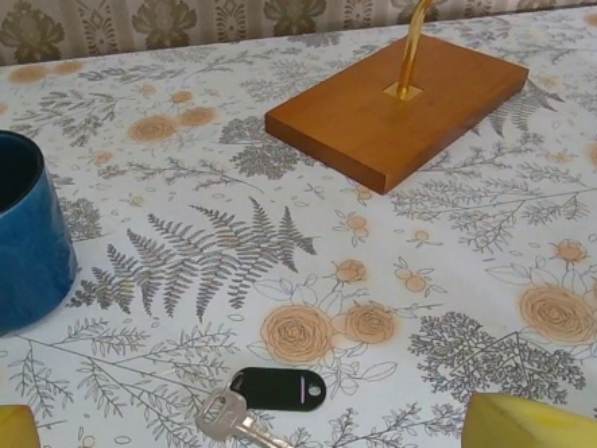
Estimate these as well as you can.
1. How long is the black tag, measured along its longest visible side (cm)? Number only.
4.9
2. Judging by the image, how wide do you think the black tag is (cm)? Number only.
2.1
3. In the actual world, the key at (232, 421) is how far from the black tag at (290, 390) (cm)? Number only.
3.3
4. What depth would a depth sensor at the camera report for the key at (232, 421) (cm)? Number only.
25.6
